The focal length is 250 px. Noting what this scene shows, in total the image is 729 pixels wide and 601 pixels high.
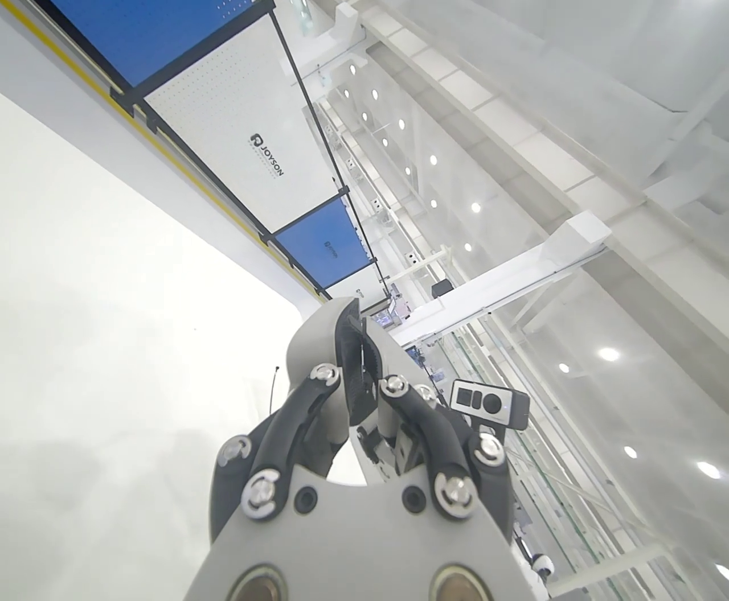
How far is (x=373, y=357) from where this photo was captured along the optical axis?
4.36 inches

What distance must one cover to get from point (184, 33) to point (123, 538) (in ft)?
5.724

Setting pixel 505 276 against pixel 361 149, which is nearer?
pixel 505 276

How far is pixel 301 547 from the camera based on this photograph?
51 mm

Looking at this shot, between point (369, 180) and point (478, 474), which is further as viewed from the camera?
point (369, 180)

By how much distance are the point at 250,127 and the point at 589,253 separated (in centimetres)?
291.0

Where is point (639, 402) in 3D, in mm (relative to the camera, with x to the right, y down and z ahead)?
(3209, 1125, 2851)

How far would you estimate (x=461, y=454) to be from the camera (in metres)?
0.066

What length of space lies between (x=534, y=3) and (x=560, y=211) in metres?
1.898

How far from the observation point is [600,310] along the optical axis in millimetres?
2841

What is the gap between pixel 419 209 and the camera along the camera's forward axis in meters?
5.185

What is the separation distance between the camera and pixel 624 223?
2.169 m

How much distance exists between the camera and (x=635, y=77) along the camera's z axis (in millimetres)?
1956

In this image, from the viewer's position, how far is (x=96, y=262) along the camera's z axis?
0.838ft

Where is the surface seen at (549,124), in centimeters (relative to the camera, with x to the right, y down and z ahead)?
(203.6, -184.9, 264.4)

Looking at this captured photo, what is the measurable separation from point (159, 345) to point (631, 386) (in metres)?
4.320

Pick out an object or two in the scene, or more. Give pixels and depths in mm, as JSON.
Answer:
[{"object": "strip", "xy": [363, 355], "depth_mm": 124}]

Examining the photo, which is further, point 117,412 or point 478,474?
point 117,412
